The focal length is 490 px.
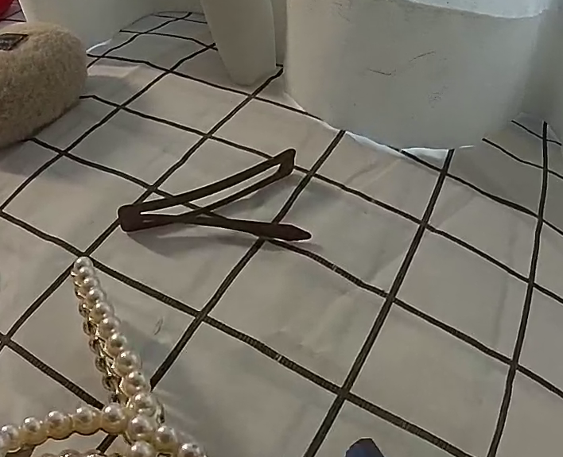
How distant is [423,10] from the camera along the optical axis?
166 mm

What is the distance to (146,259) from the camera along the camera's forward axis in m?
0.157

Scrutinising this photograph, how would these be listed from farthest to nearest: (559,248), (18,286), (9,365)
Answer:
(559,248) > (18,286) > (9,365)

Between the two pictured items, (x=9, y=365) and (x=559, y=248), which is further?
(x=559, y=248)

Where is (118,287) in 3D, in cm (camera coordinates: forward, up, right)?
(14.8, -1.8, -5.1)

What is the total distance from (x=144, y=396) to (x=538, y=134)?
0.251m

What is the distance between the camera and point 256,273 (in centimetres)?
15.7

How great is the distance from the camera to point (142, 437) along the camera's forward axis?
0.086m

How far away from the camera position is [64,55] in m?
0.197

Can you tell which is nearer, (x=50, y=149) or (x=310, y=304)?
(x=310, y=304)

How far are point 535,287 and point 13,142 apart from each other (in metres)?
0.225

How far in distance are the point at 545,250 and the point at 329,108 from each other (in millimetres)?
109

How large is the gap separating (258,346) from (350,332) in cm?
2.9

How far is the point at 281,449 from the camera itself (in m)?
0.117

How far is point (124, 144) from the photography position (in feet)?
0.656

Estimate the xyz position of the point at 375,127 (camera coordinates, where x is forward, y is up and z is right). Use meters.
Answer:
(0.209, 0.045, 0.042)

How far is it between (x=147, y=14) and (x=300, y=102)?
158mm

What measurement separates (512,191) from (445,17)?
0.268 ft

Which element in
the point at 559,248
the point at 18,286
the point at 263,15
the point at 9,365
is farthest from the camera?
the point at 263,15

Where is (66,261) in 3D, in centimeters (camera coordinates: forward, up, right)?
(15.3, -0.9, -7.2)

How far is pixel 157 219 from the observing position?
0.163 metres

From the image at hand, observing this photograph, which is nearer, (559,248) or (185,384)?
(185,384)

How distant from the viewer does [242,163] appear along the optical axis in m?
0.195
